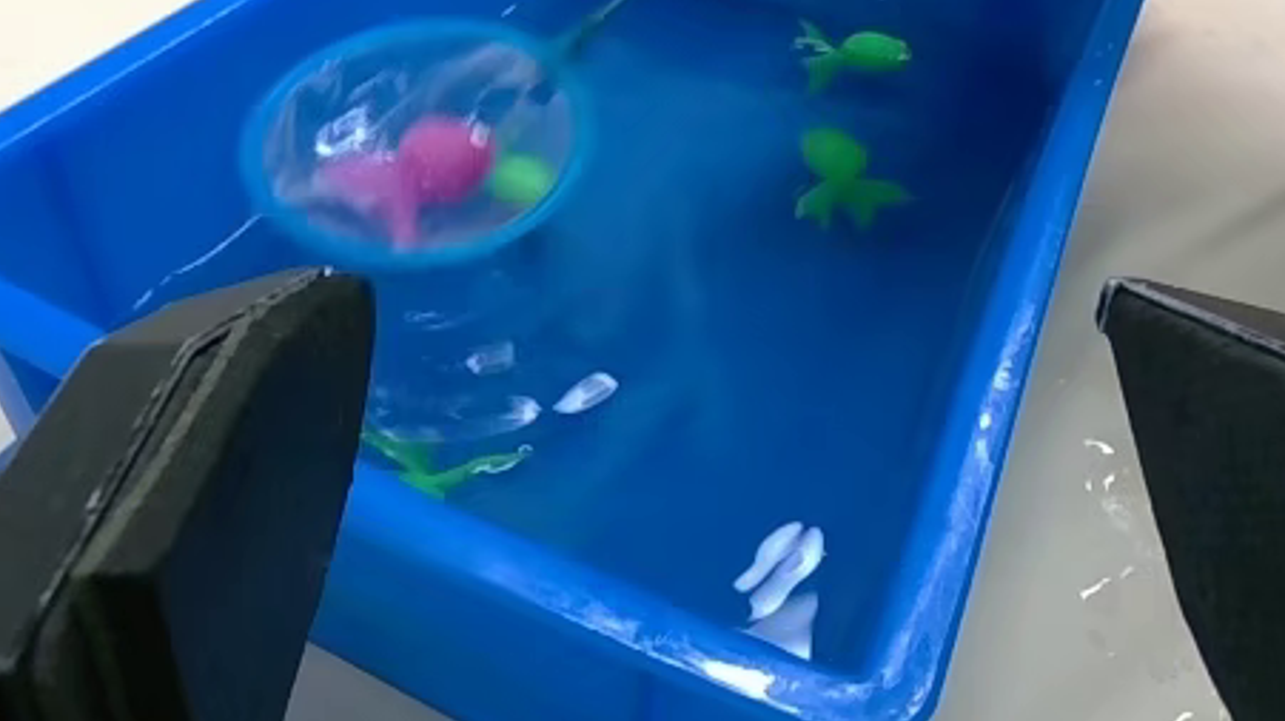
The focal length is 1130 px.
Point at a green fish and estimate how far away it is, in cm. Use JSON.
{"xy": [873, 49], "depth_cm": 37.1}
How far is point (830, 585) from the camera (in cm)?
22.6
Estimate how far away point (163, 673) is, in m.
0.059
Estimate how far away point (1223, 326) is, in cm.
8.0
